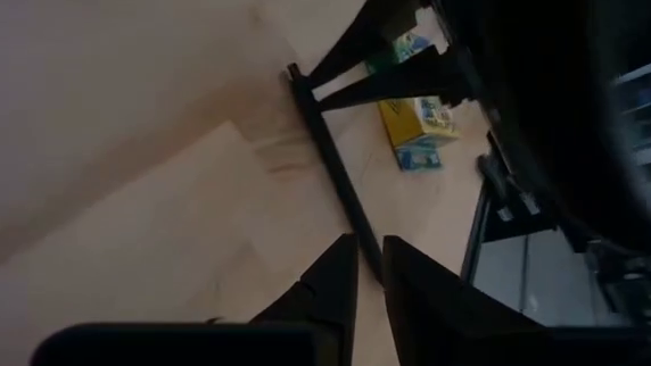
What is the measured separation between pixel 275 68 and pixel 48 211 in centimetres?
13.8

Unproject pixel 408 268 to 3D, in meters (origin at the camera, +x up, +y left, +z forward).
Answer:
(-0.019, -0.018, 0.080)

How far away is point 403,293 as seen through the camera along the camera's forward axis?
8.1cm

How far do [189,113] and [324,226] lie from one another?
0.089m

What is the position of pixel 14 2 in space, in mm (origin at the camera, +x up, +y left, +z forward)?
(63, 108, 133)

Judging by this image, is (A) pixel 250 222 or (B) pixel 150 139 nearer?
(B) pixel 150 139

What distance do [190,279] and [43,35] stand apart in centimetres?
10.3

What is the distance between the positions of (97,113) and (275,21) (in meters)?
0.130

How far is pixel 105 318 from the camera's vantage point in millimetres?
120

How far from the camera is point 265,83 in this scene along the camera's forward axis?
207 millimetres

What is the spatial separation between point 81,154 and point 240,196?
0.063 meters

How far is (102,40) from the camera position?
0.150 meters

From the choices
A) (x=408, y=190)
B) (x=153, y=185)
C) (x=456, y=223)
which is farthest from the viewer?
(x=456, y=223)

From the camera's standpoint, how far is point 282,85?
21.6 centimetres

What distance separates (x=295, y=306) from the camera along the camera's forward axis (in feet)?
0.207

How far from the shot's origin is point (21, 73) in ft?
0.416

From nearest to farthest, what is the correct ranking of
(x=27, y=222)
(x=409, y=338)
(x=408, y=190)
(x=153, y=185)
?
(x=409, y=338)
(x=27, y=222)
(x=153, y=185)
(x=408, y=190)

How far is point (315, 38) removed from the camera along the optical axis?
0.844ft

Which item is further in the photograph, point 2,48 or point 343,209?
point 343,209

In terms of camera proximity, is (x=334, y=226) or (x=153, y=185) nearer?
(x=153, y=185)

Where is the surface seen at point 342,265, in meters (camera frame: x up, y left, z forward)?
(-0.018, -0.004, 0.081)

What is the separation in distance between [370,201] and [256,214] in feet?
0.293

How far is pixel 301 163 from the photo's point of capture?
206 mm
